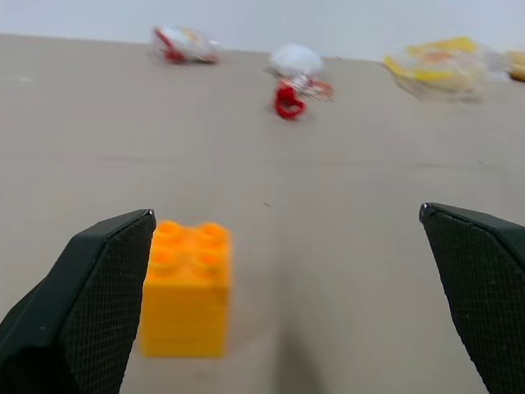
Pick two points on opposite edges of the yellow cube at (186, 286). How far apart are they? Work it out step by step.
True span: about 4.7 cm
Edge pixels: (181, 357), (191, 228)
Span in the image = sqrt((191 - 181)^2 + (357 - 228)^2) = 129 px
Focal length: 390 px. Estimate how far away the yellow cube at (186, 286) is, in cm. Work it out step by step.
Depth = focal length * true span / span in the image = 390 * 4.7 / 129 = 14.2 cm
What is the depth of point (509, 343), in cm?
6.8
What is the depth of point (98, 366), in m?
0.065
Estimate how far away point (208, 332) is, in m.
0.139
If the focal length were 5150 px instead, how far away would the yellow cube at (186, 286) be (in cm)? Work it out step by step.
Depth = focal length * true span / span in the image = 5150 * 4.7 / 129 = 187.6 cm
